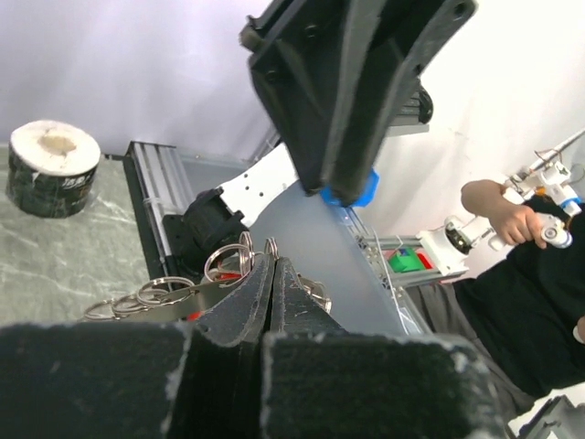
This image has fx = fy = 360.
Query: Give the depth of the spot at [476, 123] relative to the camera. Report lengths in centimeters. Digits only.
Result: 129.0
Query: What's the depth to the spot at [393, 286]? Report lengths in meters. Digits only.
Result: 0.861
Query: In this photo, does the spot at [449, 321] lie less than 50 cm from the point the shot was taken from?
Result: No
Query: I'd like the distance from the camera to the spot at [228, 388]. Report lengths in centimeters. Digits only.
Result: 5.3
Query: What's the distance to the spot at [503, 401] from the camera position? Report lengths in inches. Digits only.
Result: 36.8
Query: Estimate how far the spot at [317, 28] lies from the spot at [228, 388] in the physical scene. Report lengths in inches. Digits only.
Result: 6.8
